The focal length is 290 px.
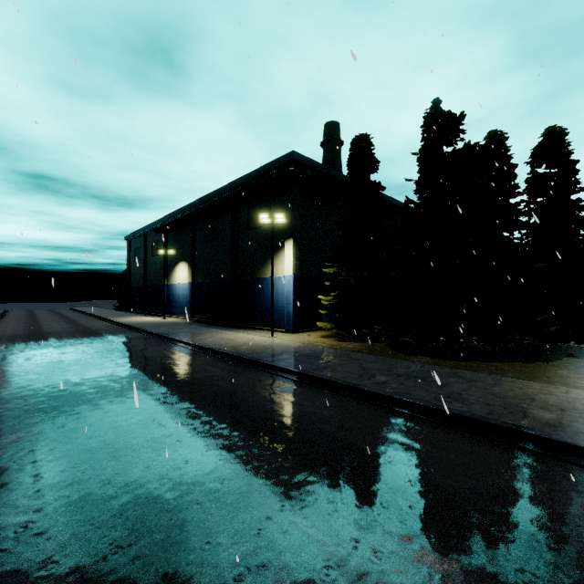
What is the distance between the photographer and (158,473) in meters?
5.85

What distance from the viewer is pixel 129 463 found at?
20.4 ft

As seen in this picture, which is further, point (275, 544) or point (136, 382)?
point (136, 382)

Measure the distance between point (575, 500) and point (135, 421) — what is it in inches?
389

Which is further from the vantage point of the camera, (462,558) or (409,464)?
(409,464)

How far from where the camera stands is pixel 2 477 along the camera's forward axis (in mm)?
5711

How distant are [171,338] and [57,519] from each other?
738 inches

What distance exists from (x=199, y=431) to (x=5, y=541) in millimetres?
3831

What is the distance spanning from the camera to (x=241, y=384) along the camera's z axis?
1162 centimetres

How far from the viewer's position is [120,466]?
6070 millimetres

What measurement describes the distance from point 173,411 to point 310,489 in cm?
538

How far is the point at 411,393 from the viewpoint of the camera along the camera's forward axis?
9727 millimetres

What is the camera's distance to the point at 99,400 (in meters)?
9.93

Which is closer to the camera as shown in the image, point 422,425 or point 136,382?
point 422,425

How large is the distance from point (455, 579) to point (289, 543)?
2.15 metres

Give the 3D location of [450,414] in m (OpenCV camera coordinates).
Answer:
(4.43, 3.43, 8.16)

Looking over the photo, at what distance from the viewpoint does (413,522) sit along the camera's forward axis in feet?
15.0

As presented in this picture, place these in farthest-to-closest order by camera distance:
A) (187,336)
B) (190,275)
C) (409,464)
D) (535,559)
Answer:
1. (190,275)
2. (187,336)
3. (409,464)
4. (535,559)

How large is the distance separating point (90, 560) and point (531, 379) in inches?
584

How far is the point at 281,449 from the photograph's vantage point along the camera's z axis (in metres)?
6.74

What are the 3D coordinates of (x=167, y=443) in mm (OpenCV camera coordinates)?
(-2984, 3640, 6996)

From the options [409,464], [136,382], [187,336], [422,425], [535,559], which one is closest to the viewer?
[535,559]

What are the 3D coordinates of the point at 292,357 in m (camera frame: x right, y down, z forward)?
(0.02, 3.46, 15.47)
